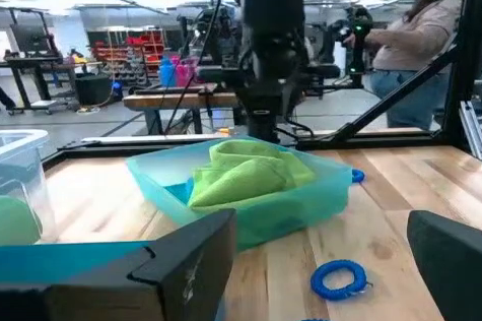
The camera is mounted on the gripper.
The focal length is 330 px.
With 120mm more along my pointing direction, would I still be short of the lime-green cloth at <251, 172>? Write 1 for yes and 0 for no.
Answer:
1
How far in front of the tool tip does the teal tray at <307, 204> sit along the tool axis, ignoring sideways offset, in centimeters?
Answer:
Approx. 26.4cm
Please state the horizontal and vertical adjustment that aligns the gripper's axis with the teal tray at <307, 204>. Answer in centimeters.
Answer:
1.2cm to the right, then 10.9cm down
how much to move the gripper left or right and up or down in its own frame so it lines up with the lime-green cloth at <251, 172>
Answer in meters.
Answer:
0.055m to the left, then 0.068m down
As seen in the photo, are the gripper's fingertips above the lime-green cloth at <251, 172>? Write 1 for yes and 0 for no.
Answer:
0
